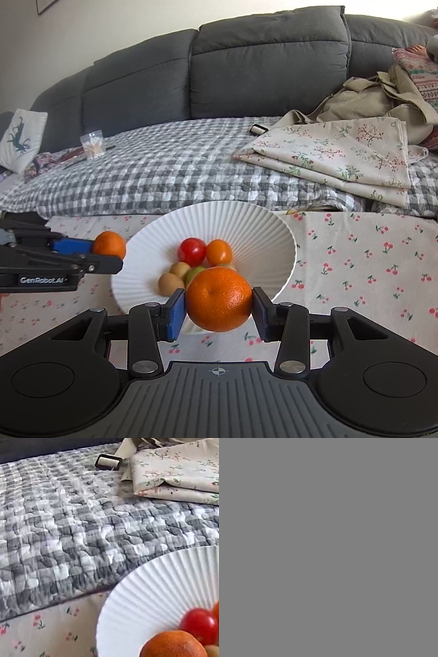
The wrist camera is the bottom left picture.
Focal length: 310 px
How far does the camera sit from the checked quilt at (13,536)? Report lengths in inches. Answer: 14.0
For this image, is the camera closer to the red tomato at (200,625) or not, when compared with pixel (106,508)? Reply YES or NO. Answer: YES
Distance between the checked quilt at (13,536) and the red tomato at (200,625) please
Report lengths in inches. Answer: 9.4
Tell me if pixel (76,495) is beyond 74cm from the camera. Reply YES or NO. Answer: NO
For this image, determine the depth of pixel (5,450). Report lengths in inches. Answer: 28.6
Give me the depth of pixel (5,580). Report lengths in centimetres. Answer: 32.2
